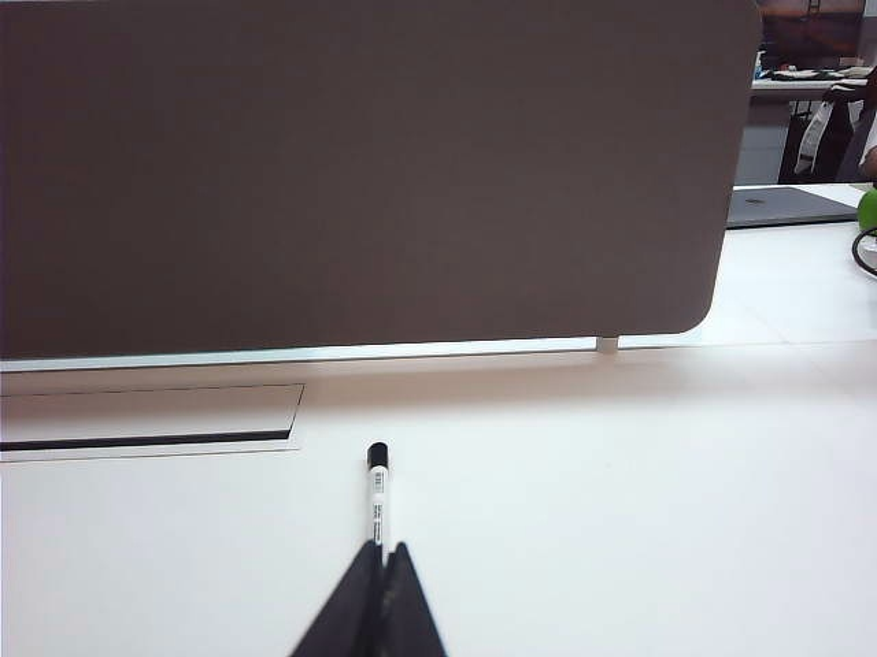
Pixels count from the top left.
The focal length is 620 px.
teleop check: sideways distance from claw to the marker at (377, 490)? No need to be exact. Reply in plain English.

The lateral offset of the marker at (377, 490) from the gripper fingertips is 46 millimetres to the left.

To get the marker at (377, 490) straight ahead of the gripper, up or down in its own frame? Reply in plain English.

In the gripper's own frame, pointing straight at the marker at (377, 490) requires the gripper to move down.

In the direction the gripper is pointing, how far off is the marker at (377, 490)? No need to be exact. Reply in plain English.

The approach-axis offset between the TCP and the marker at (377, 490) is 260 millimetres.

